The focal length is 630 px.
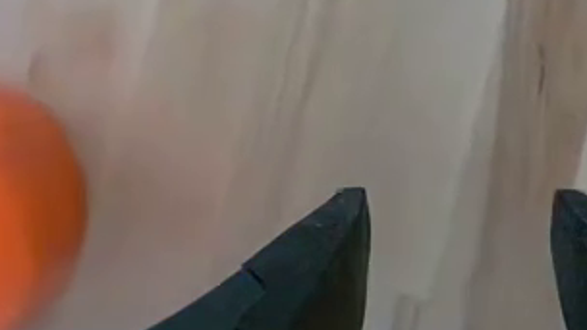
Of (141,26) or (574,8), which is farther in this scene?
(141,26)

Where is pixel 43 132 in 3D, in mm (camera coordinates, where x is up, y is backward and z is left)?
(13, -255, 92)

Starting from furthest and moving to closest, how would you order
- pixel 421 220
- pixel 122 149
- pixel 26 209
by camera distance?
pixel 122 149 > pixel 421 220 > pixel 26 209

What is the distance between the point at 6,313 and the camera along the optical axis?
0.688ft

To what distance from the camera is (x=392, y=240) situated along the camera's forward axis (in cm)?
24.9

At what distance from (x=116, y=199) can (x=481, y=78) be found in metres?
0.15

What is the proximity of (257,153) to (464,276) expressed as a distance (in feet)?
0.32

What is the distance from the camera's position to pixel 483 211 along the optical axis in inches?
9.51

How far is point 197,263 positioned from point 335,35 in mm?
106

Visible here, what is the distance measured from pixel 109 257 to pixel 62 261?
0.74 inches

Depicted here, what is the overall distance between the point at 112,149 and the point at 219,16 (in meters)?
0.07

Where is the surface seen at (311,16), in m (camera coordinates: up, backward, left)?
(0.059, -0.249, -0.008)

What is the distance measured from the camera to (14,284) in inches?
8.31

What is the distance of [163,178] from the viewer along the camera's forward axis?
0.27 m

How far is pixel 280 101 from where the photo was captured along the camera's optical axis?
254 millimetres

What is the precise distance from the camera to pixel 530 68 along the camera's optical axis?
0.767 ft

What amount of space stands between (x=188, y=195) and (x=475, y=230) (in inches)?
4.55

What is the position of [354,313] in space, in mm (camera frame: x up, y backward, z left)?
(-22, -95, -9)

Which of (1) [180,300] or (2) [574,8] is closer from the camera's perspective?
(2) [574,8]

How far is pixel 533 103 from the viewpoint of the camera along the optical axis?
0.769ft

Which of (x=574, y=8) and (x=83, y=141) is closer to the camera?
(x=574, y=8)

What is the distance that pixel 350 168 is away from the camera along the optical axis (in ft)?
0.82

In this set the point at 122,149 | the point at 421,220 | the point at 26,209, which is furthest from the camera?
the point at 122,149
